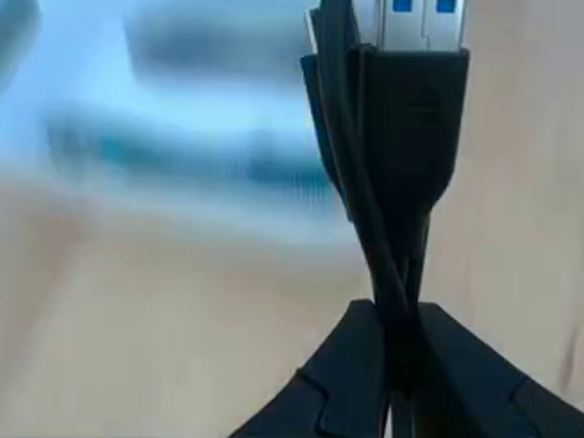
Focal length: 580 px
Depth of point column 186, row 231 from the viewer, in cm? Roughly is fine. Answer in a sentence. It's about 29 centimetres away.
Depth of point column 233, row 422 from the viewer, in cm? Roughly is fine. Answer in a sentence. It's about 26 centimetres away.
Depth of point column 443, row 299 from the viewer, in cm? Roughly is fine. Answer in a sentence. It's about 26 centimetres away.
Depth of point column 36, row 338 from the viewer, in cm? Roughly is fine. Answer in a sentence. It's about 29 centimetres away.
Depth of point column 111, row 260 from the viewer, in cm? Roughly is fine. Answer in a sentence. It's about 30 centimetres away.
